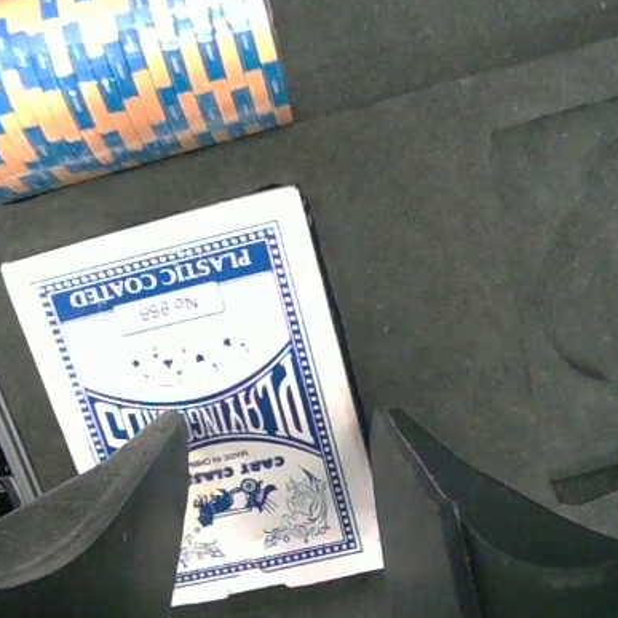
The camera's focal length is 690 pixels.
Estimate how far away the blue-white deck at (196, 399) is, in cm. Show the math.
Physical size ≈ 8.9 cm
Edges: (150, 224), (247, 590)
Apparent size = √((247 - 150)² + (590 - 224)²) = 379 px
Distance from the camera = focal length × physical size / apparent size = 690 × 8.9 / 379 = 16.2 cm
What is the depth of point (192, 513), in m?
0.16
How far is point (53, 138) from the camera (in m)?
0.13
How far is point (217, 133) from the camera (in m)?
0.14
